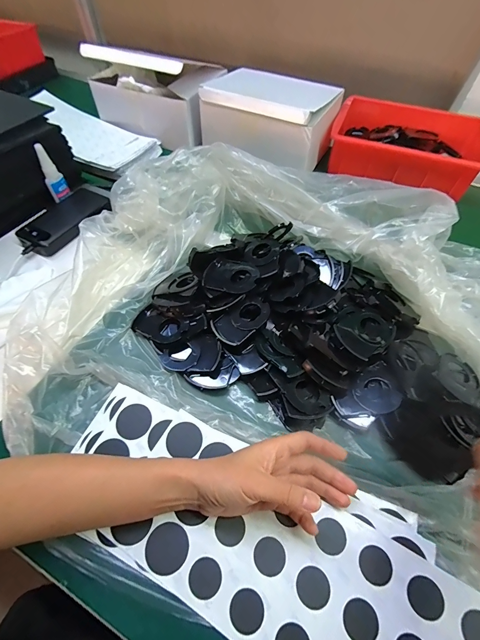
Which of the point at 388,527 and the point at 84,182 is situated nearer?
the point at 388,527

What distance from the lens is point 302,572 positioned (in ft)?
0.92

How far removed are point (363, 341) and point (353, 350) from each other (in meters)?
0.02

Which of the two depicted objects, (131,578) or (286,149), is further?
(286,149)

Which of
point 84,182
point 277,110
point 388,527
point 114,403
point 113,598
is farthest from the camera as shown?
point 84,182

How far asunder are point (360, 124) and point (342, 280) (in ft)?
1.65

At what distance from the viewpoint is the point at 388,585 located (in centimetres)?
27.3

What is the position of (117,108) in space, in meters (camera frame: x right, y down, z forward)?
(-0.278, -0.482, 0.695)

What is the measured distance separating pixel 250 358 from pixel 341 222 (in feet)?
0.81

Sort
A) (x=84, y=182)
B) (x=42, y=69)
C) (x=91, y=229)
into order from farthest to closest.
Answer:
(x=42, y=69) > (x=84, y=182) > (x=91, y=229)

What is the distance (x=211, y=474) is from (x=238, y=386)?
4.88 inches

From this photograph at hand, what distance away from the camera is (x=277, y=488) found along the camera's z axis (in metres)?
0.26

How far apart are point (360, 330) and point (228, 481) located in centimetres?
24.5

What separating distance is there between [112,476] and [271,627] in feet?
0.61

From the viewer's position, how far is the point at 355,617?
0.26m

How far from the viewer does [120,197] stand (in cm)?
45.9

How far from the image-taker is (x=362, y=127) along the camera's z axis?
2.325ft

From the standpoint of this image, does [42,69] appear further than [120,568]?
Yes

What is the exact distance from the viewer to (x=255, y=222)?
0.55 meters

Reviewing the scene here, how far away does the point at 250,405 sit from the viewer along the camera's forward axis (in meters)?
0.38

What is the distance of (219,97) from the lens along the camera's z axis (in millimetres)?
585

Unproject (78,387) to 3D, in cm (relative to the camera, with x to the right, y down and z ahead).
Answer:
(-19.8, 8.2, 37.5)

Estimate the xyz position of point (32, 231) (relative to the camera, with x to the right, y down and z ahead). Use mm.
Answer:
(-340, -145, 501)
